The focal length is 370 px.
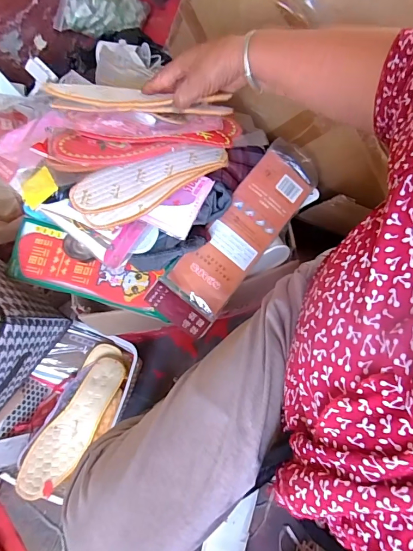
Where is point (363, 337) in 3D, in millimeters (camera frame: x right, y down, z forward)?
(96, 38, 221)

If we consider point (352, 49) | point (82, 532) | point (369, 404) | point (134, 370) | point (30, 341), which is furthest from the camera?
point (134, 370)

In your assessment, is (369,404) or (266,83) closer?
(369,404)

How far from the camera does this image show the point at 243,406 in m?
0.35

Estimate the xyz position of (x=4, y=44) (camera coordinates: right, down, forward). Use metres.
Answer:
(-0.510, -0.585, 1.011)

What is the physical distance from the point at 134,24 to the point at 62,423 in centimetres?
117.8

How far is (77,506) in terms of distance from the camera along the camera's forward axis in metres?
0.33

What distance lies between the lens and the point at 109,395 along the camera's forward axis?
2.421 ft

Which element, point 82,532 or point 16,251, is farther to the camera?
point 16,251

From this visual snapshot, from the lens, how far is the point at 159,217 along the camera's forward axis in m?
0.53

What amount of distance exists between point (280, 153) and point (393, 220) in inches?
16.40

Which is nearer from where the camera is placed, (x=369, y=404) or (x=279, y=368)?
(x=369, y=404)

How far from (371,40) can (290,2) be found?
0.610ft

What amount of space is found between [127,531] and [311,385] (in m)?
0.20

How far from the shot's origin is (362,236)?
267 millimetres

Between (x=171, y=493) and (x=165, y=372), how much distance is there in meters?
0.51

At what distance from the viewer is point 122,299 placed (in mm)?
576

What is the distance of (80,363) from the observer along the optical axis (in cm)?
77.4

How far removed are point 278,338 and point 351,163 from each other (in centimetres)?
37.7

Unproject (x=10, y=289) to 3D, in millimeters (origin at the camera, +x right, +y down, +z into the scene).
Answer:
(-292, 22, 591)

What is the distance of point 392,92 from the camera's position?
13.51 inches

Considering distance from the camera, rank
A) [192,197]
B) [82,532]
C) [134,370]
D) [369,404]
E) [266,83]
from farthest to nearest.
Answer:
[134,370], [192,197], [266,83], [82,532], [369,404]

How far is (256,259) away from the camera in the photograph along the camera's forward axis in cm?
58.7
